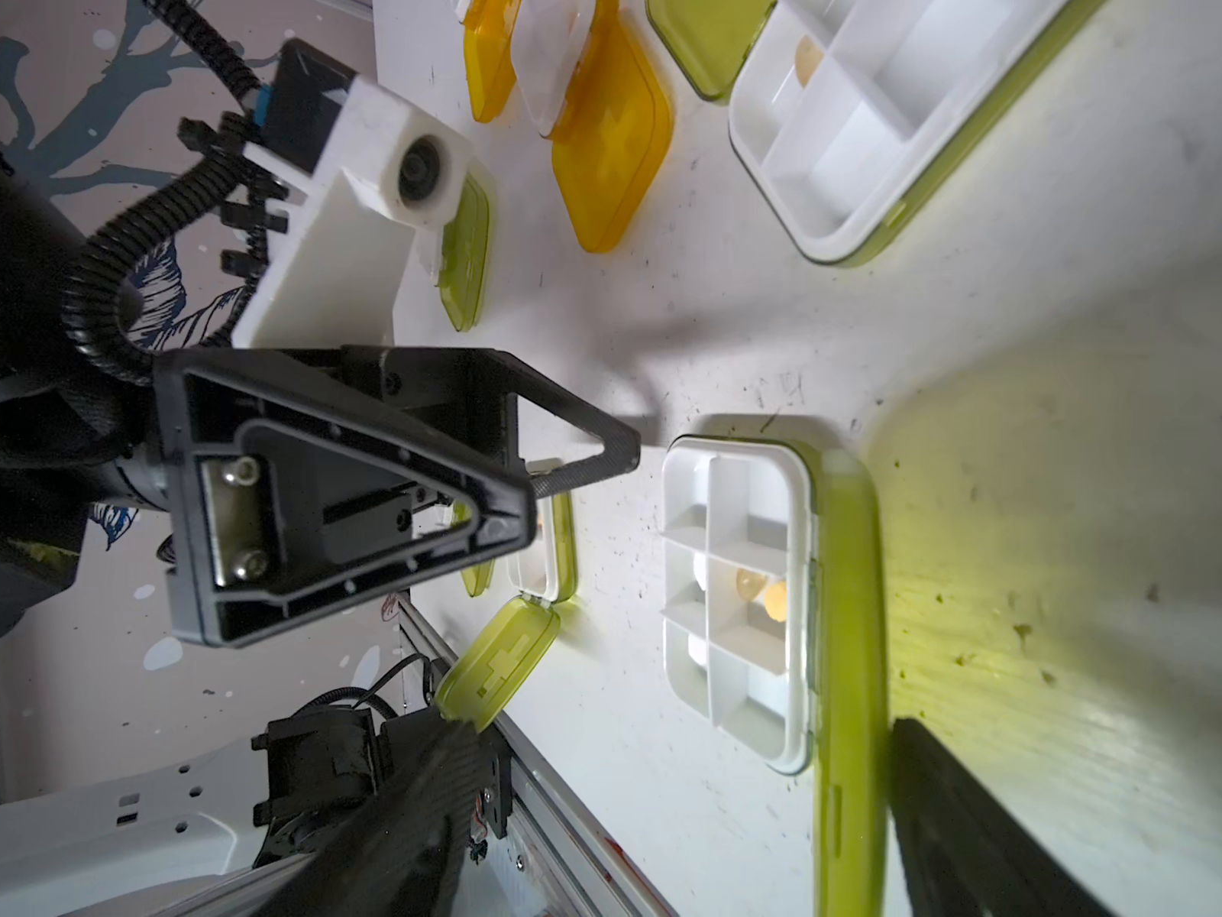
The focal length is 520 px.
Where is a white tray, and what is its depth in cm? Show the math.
Pixel: (738, 488)
Edges: (738, 442), (738, 740)
Apparent span = 740 - 442 = 298 px
Real span ≈ 9.2 cm
Depth = focal length * real span / apparent span = 520 * 9.2 / 298 = 16.1 cm
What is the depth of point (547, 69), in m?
0.25
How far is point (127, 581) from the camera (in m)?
0.55
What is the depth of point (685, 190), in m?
0.20
